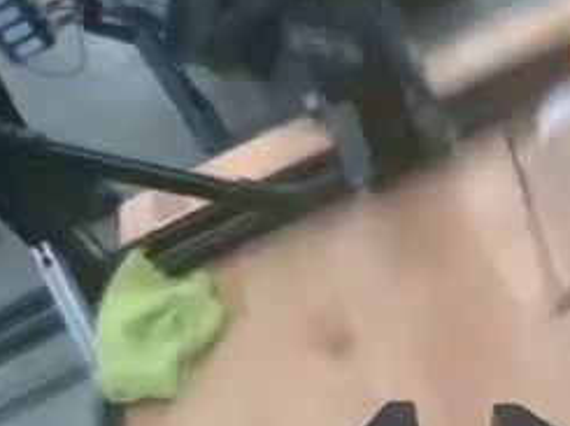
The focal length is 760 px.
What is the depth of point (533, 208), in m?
0.732
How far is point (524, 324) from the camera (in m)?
0.646
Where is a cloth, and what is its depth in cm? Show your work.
Location: (159, 327)
Opposite edges: (97, 313), (203, 354)
Apparent size = √((203 − 97)² + (354 − 313)²) = 114 px
Physical size ≈ 11.1 cm
Depth = focal length × physical size / apparent size = 760 × 11.1 / 114 = 74.0 cm
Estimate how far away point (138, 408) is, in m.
0.716
